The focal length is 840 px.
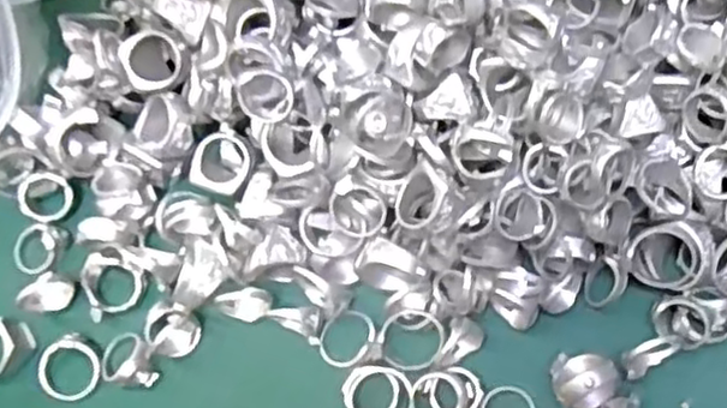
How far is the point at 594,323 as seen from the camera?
13.01 inches

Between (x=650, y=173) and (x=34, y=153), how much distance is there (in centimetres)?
26.2

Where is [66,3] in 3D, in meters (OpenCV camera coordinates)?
(-0.126, -0.088, 0.403)

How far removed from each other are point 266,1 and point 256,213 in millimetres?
83

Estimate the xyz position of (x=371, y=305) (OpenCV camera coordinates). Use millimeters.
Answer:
(5, 42, 351)

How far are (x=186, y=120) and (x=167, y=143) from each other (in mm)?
12

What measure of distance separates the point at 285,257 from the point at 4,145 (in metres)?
0.133

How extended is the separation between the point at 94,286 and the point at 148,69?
0.092 m

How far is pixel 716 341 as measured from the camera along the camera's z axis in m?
0.316

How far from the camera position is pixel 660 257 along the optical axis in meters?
0.328

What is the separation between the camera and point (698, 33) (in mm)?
301

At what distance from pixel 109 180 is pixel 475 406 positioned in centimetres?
17.6

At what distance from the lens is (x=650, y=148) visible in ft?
1.050

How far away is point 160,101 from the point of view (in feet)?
1.202

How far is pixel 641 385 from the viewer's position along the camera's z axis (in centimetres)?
31.8

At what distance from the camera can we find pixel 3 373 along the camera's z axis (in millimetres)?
367

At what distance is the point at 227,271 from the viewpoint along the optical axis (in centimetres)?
34.7

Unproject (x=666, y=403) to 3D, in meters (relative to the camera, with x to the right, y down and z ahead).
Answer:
(0.119, 0.079, 0.315)
